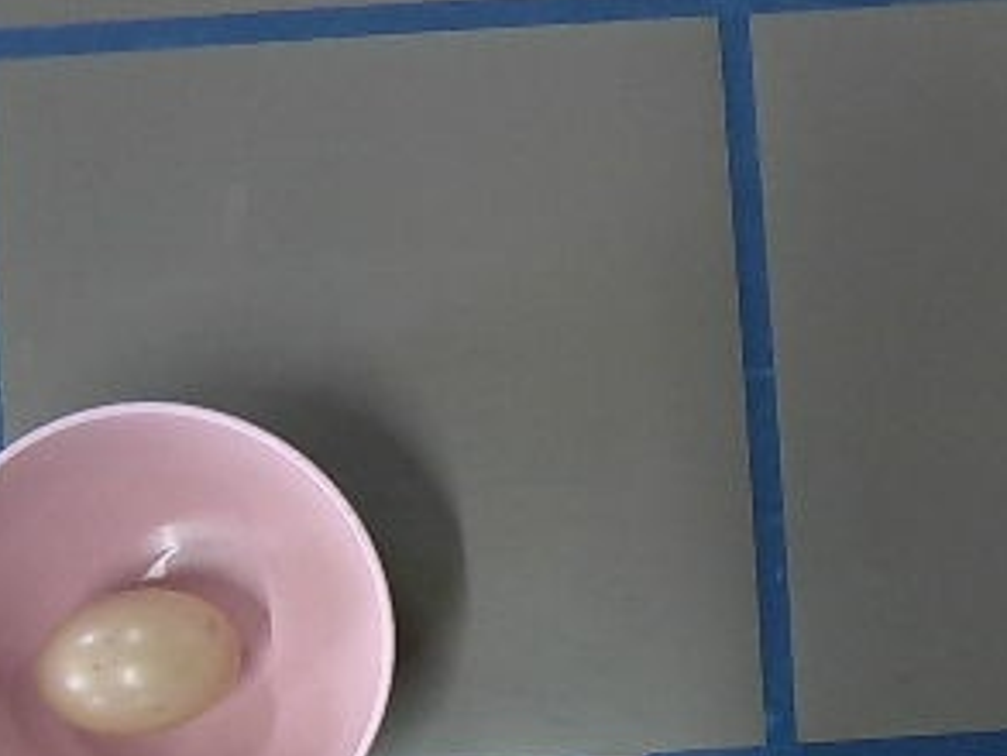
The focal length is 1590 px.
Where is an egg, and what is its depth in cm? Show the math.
Pixel: (142, 658)
Edges: (42, 699), (235, 627)
Span in pixels = √((235 − 42)² + (699 − 627)²) = 206 px
Physical span ≈ 6.0 cm
Depth = focal length × physical span ÷ span in pixels = 1590 × 6.0 ÷ 206 = 46.3 cm
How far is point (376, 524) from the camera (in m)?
0.496
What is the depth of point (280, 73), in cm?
49.4
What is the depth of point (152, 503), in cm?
47.9
